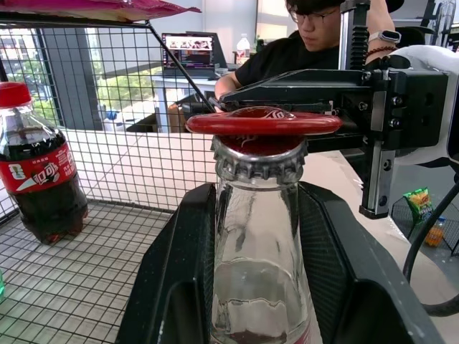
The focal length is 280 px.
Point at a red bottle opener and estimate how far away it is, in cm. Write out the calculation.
Location: (265, 124)
Endpoints: (187, 121), (341, 121)
Apparent size = 341 - 187 = 154 px
True size: about 4.4 cm
Depth = focal length * true size / apparent size = 280 * 4.4 / 154 = 8.0 cm
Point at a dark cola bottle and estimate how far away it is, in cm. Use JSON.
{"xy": [38, 168], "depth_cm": 24.6}
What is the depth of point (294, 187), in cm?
8.4
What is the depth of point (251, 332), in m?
0.10
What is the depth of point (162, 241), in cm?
6.7
